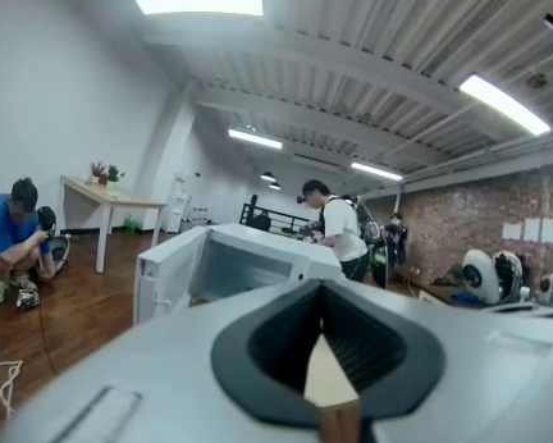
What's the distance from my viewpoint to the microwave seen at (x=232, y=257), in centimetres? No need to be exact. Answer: 71
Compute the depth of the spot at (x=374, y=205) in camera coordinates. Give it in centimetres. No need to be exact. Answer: 480
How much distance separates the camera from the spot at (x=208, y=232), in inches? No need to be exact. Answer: 24
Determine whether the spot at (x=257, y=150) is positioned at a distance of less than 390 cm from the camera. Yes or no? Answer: No
